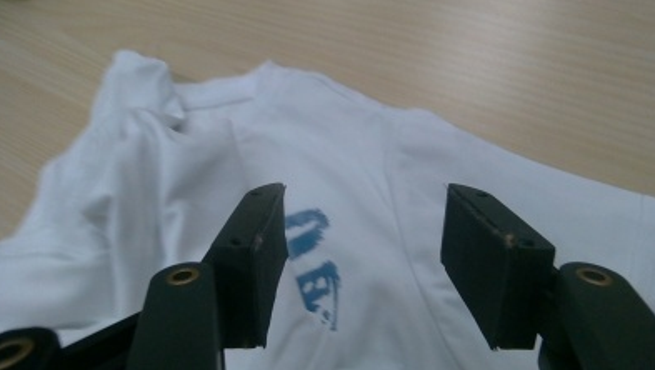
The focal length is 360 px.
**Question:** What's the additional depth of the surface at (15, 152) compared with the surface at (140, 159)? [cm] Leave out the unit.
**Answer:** 3.2

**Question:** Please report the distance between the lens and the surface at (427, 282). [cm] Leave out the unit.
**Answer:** 15.6

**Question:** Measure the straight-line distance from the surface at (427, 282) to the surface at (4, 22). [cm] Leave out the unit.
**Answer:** 36.5

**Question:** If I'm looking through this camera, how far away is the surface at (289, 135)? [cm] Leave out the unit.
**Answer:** 20.3

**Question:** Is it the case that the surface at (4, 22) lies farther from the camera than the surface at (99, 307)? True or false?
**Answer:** true

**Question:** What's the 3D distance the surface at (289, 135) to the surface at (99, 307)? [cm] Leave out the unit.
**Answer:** 12.2

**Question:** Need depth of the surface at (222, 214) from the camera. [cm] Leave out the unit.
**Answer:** 17.9

